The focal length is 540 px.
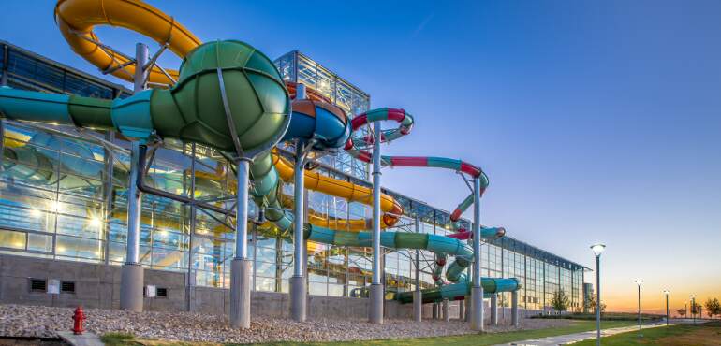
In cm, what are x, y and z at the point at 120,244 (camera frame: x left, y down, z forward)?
(1134, 338, 2559)

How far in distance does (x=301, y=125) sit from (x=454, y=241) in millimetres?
16249

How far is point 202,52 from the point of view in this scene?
17.3 metres

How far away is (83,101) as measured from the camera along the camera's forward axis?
725 inches

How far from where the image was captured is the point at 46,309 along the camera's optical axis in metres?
16.4

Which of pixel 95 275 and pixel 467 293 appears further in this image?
pixel 467 293

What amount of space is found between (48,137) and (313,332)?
14361mm

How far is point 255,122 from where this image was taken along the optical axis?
1775cm

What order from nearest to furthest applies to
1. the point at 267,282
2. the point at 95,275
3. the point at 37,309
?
1. the point at 37,309
2. the point at 95,275
3. the point at 267,282

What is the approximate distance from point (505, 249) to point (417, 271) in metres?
36.2

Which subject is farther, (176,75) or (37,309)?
(176,75)

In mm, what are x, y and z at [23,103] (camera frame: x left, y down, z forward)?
(11101, -2301, 17875)

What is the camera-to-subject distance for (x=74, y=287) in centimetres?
2162

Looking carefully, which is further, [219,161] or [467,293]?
[467,293]

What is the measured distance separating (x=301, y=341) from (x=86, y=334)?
7218 millimetres

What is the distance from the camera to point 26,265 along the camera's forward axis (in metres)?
20.5

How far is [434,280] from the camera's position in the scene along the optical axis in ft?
161

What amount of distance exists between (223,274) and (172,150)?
7647 millimetres

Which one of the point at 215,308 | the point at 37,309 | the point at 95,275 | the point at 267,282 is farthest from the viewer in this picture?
the point at 267,282

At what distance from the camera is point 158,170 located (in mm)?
28078

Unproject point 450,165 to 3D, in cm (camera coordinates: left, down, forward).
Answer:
(-611, -47, 3666)

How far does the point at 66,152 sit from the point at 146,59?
19.0ft

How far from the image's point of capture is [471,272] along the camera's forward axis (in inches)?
2010
